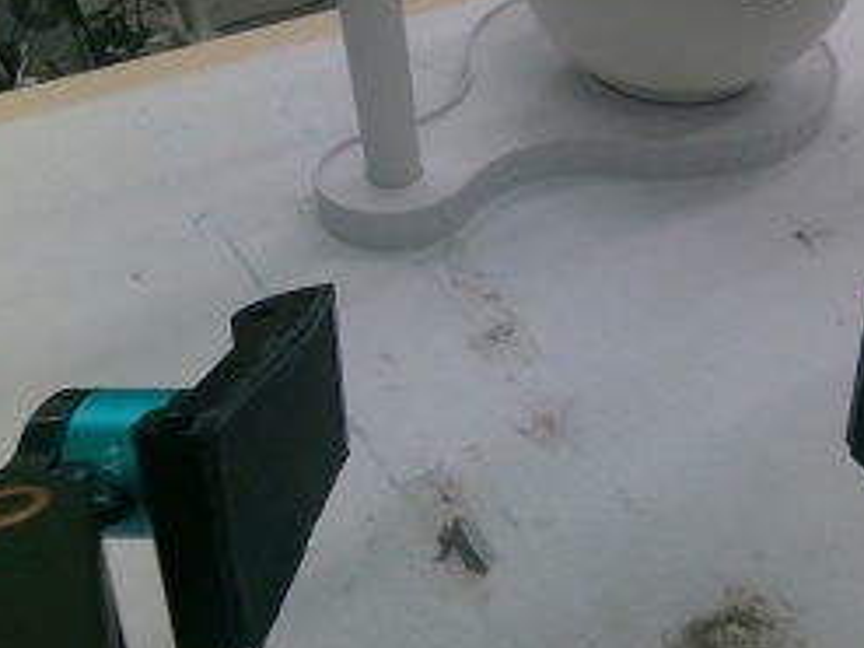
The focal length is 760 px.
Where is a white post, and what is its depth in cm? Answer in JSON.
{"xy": [376, 47], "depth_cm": 23.9}
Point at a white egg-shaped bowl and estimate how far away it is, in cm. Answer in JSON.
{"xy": [648, 15], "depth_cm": 26.4}
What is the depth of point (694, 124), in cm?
30.3
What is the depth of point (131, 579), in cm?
17.9
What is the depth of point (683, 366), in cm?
22.9
